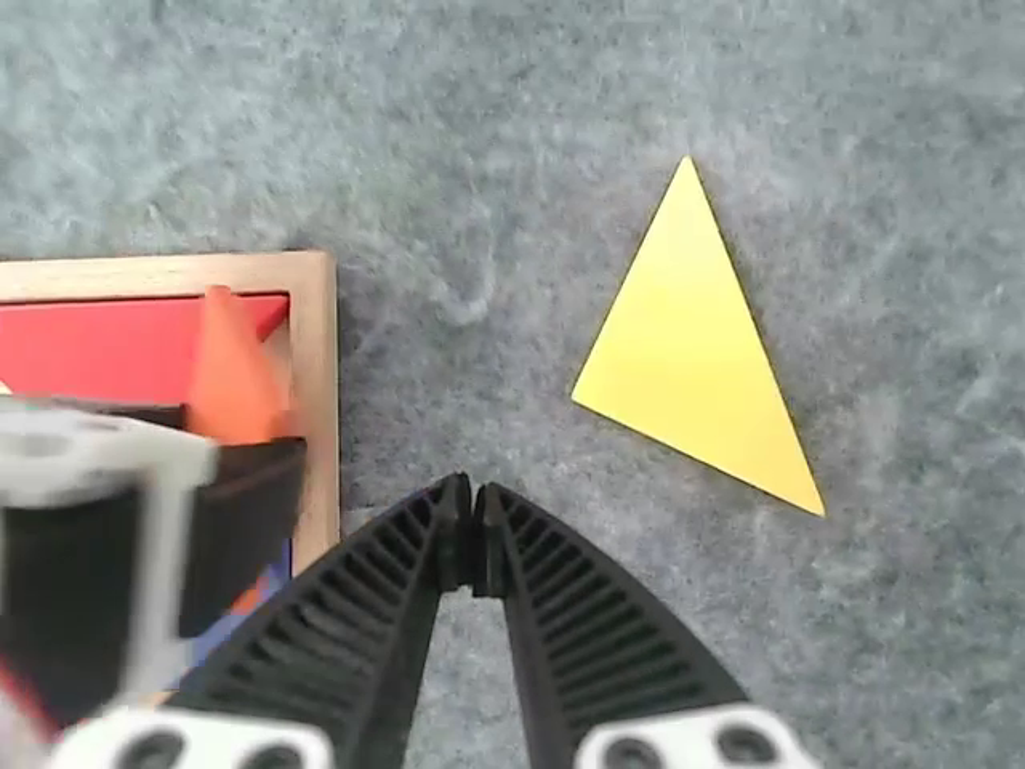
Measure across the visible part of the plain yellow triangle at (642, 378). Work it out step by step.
Actual size ≈ 4.9 cm
Edge pixels: (579, 403), (760, 334)
Apparent size = √((760 - 579)² + (403 - 334)²) = 194 px
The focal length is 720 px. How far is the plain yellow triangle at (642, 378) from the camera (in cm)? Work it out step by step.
Distance from the camera = focal length × actual size / apparent size = 720 × 4.9 / 194 = 18.2 cm
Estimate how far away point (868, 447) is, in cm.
18.5
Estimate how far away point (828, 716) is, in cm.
18.0
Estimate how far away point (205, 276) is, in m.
0.19
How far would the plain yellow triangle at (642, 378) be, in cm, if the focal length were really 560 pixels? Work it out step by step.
Distance from the camera = focal length × actual size / apparent size = 560 × 4.9 / 194 = 14.1 cm
